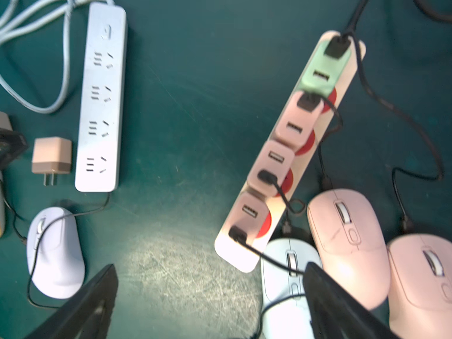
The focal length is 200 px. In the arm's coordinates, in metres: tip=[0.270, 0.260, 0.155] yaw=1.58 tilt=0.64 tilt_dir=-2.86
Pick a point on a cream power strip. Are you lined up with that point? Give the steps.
Cream power strip: at (235, 260)
Going straight down, the gripper lands at: (232, 237)
Gap right in the image ≈ 0.003 m
Gap up in the image ≈ -0.022 m
Image right, in the arm's axes = (cos(yaw), sin(yaw)) = (cos(1.58), sin(1.58)) = (-0.009, 1.000)
Image up, in the arm's axes = (-sin(yaw), cos(yaw)) = (-1.000, -0.009)
Move = gap right × image right + gap up × image up = 0.003 × (-0.009, 1.000) + (-0.022) × (-1.000, -0.009) = (0.022, 0.003) m
New position = tip + move = (0.270, 0.260) + (0.022, 0.003) = (0.292, 0.263) m
Distance to move = √(0.022² + 0.003²) = 0.022 m
Lined up (within 0.02 m)? 0.022 ≥ 0.02, so no
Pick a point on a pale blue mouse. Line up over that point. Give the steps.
Pale blue mouse: at (280, 321)
Going straight down, the gripper lands at: (232, 237)
Gap right in the image ≈ 0.044 m
Gap up in the image ≈ -0.071 m
Image right, in the arm's axes = (cos(yaw), sin(yaw)) = (cos(1.58), sin(1.58)) = (-0.009, 1.000)
Image up, in the arm's axes = (-sin(yaw), cos(yaw)) = (-1.000, -0.009)
Move = gap right × image right + gap up × image up = 0.044 × (-0.009, 1.000) + (-0.071) × (-1.000, -0.009) = (0.071, 0.045) m
New position = tip + move = (0.270, 0.260) + (0.071, 0.045) = (0.341, 0.305) m
Distance to move = √(0.071² + 0.045²) = 0.084 m
Lined up before the move (within 0.02 m)? 0.084 ≥ 0.02, so no
